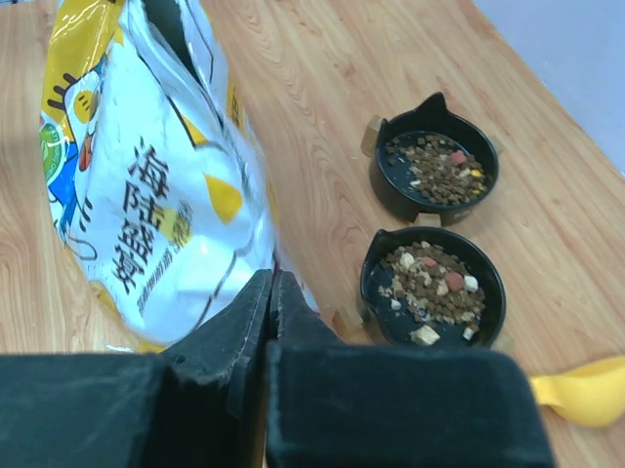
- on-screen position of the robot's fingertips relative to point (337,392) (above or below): above
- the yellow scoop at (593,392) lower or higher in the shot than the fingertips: lower
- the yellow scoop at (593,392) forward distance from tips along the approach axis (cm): 3.2
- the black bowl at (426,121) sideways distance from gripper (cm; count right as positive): +16.3
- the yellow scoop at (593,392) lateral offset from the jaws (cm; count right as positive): +25.0
